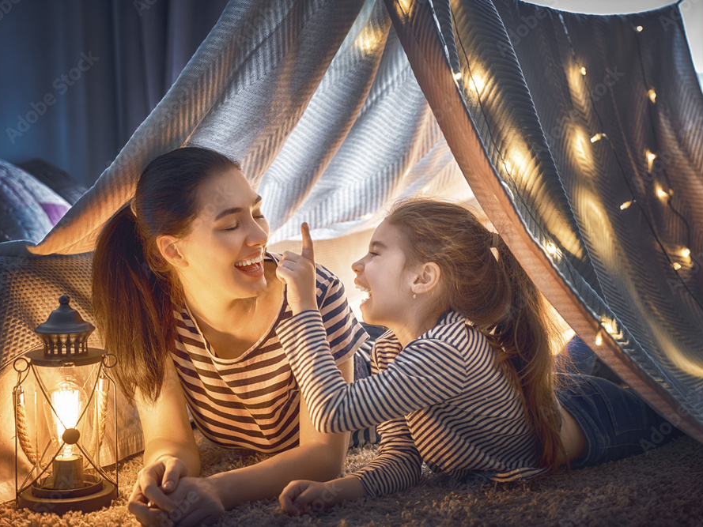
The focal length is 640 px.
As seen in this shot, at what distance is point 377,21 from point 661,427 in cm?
110

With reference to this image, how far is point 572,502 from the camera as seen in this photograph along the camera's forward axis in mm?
1056

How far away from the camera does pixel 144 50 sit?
9.40ft

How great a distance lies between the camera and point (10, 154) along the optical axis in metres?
2.57

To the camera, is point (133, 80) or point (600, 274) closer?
point (600, 274)

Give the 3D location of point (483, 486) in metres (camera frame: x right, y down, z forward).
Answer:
(0.24, 0.40, 1.15)

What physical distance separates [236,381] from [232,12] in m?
0.69

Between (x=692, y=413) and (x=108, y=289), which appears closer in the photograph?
(x=692, y=413)

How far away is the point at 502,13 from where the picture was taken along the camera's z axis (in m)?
1.54

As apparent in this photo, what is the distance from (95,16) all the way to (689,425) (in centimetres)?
269

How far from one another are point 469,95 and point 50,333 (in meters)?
0.80

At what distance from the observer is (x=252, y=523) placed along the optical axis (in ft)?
3.29

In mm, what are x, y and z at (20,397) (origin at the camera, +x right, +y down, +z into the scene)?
(-622, 252, 1218)

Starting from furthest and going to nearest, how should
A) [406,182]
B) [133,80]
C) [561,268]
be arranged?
[133,80], [406,182], [561,268]

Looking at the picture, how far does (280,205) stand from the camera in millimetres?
1733

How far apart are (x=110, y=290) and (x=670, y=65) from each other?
1.78 m

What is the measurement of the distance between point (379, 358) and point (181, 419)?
0.40 meters

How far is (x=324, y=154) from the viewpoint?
164cm

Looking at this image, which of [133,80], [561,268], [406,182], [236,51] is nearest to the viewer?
[561,268]

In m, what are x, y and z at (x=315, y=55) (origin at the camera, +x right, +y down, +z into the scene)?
(-0.07, -0.41, 1.26)

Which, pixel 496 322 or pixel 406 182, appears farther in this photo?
pixel 406 182

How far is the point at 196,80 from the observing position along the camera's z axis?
1.20 meters

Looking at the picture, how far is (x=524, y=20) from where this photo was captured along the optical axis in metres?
1.62
